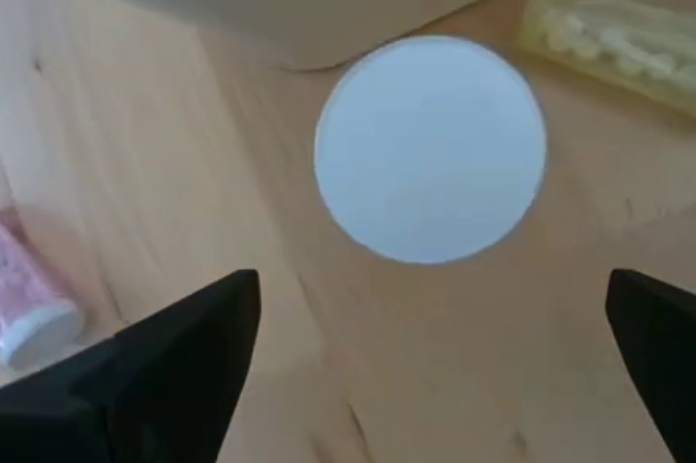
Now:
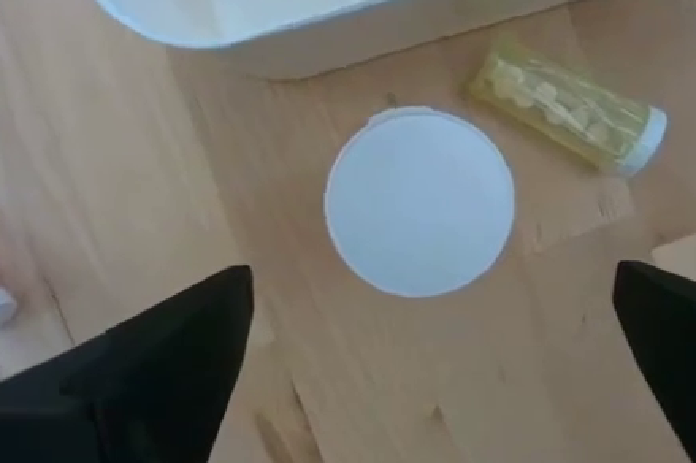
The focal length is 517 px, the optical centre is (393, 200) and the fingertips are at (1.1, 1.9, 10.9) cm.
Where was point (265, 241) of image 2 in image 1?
[310, 242]
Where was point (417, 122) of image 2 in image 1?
[418, 51]
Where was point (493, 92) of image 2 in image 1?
[548, 46]
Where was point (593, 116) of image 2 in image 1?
[683, 53]
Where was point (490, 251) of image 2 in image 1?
[519, 205]
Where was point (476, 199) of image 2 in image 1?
[493, 137]
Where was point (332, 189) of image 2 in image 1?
[320, 147]
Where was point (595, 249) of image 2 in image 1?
out of view
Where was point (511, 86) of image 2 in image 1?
[569, 36]
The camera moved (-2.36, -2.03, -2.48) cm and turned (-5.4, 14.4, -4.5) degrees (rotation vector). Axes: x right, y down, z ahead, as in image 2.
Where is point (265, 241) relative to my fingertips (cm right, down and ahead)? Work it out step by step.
Same point in image 1: (310, 242)
Lens distortion: small
Corrected for the turn = (310, 242) rotated by (5.4, -14.4, 4.5) degrees = (167, 182)
Parallax in x = 167 − 265 = -98 px
Pixels from centre = 167 − 393 = -226 px
Depth = (focal length × move right − pixels from centre × move ahead) / parallax = (517 × (-2.36) − (-226) × (-2.48)) / (-98) = (-1220.12 − 560.48) / (-98) = -1780.6 / (-98) = 18.2 cm
Right of the camera = (x − centre x) × depth / focal length = (265 − 393) × 18.2 / 517 = -4.5 cm
Down from the camera = (y − centre y) × depth / focal length = (241 − 200) × 18.2 / 517 = 1.4 cm
From the fingertips = (right, down, depth) − fingertips = (-4.5, 1.4, 18.2) − (1.1, 1.9, 10.9) = (-5.6, -0.5, 7.3) cm
Between the fingers? no
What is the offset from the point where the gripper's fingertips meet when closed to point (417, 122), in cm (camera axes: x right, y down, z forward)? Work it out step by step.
Same point in image 1: (418, 51)
Lens distortion: small
Corrected for the turn = (418, 51) rotated by (5.4, -14.4, 4.5) degrees = (300, -9)
Parallax in y = -9 − 122 = -131 px
Pixels from centre = -9 − 200 = -209 px
Depth = (focal length × move down − pixels from centre × move ahead) / parallax = (517 × (-2.03) − (-209) × (-2.48)) / (-131) = (-1049.51 − 518.32) / (-131) = -1567.83 / (-131) = 12.0 cm
Right of the camera = (x − centre x) × depth / focal length = (417 − 393) × 12.0 / 517 = 0.6 cm
Down from the camera = (y − centre y) × depth / focal length = (122 − 200) × 12.0 / 517 = -1.8 cm
From the fingertips = (right, down, depth) − fingertips = (0.6, -1.8, 12.0) − (1.1, 1.9, 10.9) = (-0.5, -3.7, 1.1) cm
Between the fingers? no
